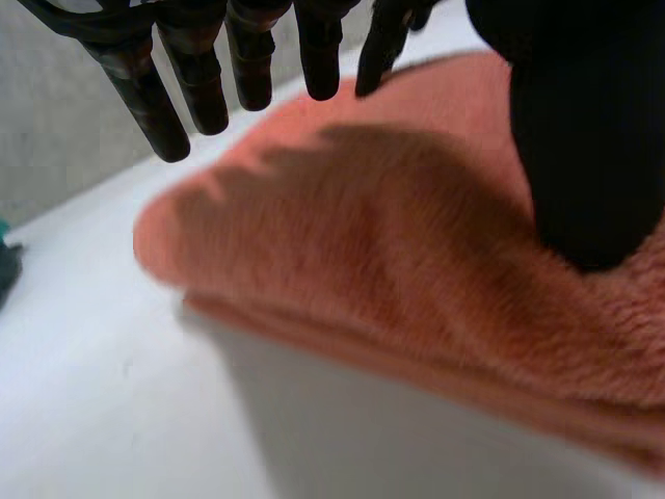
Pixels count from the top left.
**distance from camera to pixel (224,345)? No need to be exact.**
Roughly 18 centimetres

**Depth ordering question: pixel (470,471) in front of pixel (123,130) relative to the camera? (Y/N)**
Y

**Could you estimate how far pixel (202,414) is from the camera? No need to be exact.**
Roughly 16 centimetres

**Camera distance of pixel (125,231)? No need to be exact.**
Roughly 36 centimetres

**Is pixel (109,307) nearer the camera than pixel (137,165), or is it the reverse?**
Pixel (109,307)

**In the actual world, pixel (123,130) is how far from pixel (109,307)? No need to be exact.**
Roughly 46 centimetres

